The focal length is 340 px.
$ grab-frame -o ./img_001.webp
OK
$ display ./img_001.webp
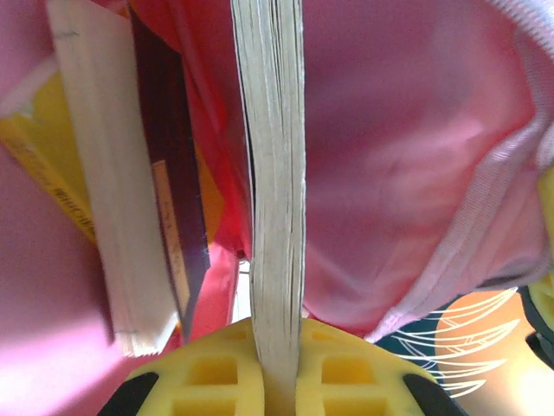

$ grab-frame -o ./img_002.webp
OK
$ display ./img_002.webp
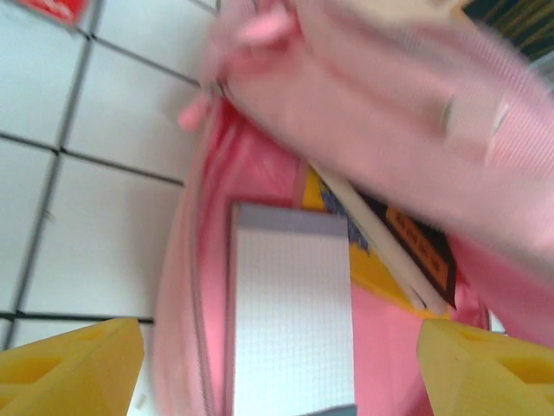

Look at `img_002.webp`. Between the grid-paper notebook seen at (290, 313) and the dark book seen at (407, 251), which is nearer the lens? The grid-paper notebook.
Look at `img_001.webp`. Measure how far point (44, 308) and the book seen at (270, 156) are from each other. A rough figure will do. Approximately 15 cm.
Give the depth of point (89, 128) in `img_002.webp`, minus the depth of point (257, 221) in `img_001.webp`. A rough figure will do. 16 cm.
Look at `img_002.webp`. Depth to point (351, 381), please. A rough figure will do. Approximately 23 cm.
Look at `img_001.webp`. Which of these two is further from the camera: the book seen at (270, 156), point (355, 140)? Point (355, 140).
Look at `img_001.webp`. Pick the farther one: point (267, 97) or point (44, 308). Point (44, 308).
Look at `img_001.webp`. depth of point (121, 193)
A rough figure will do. Approximately 18 cm.
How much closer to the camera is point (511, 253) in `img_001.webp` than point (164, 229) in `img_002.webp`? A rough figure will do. 12 cm.
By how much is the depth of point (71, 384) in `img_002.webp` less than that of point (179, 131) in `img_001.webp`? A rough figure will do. 16 cm.
